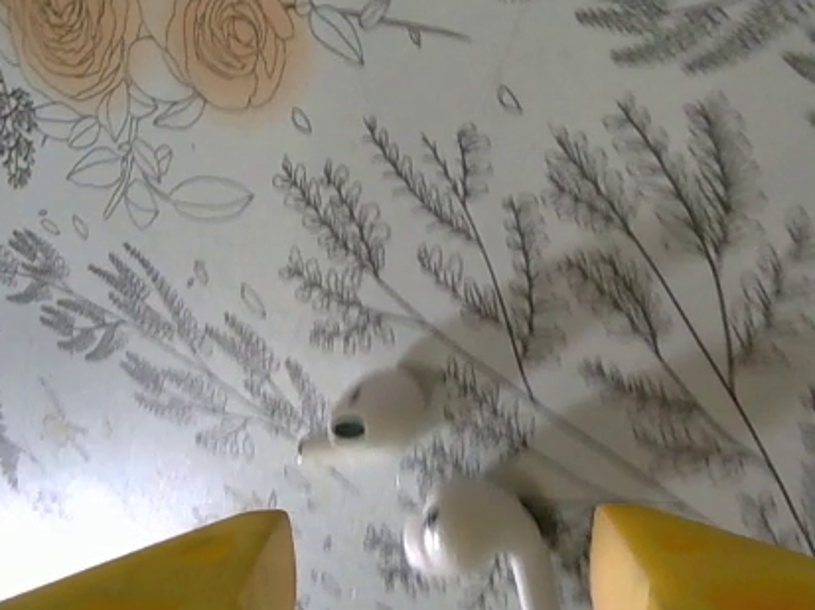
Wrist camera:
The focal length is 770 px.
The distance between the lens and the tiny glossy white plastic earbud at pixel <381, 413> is 121 mm.
